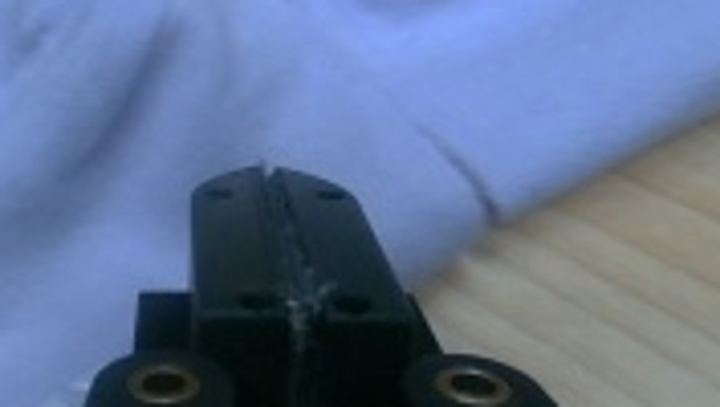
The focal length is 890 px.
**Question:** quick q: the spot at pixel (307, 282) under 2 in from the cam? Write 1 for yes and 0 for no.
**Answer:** 0

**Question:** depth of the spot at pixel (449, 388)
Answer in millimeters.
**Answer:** The spot at pixel (449, 388) sits about 72 mm away.

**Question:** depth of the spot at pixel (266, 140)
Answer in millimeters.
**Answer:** 100 mm.

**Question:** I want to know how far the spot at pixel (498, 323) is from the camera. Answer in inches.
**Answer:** Around 5.3 in.

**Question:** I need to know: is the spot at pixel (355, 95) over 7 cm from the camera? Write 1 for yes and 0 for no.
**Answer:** 1

